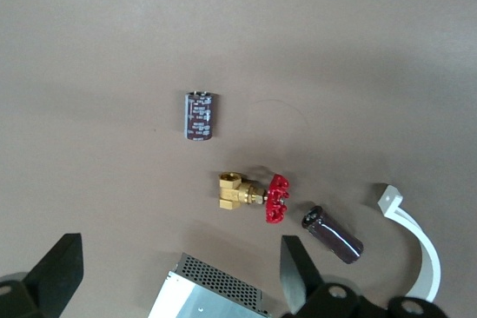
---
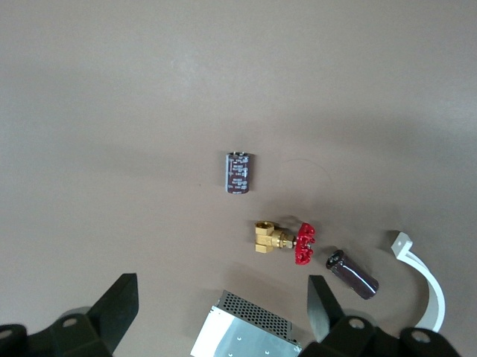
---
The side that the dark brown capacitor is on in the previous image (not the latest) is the right.
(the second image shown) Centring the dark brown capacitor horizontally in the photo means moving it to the left.
